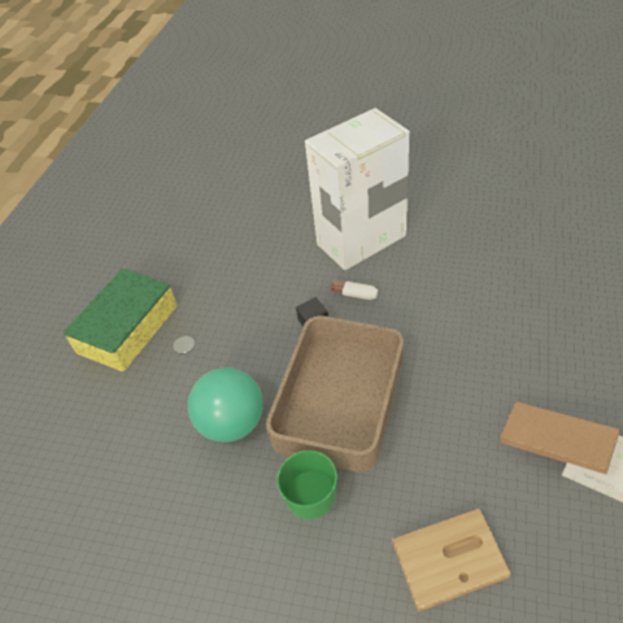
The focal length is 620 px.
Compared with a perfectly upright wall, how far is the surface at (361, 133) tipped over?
~90 degrees
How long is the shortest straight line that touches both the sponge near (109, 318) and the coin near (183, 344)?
~0.03 metres
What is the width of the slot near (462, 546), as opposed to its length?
~0.01 metres
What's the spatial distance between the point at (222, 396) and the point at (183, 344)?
~0.14 metres
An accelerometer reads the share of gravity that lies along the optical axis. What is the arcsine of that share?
~50 degrees
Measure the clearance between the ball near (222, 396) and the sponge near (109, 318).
~0.10 metres
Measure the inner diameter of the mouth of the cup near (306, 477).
~0.05 metres
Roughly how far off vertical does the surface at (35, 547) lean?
~90 degrees
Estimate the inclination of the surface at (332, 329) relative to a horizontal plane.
~90 degrees
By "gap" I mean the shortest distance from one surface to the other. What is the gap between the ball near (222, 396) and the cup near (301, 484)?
~0.05 metres
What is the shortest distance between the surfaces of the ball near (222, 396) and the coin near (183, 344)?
~0.07 metres
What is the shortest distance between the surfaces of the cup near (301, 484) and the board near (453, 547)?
~0.06 metres
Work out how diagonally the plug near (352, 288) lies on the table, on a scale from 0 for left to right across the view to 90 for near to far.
~18 degrees
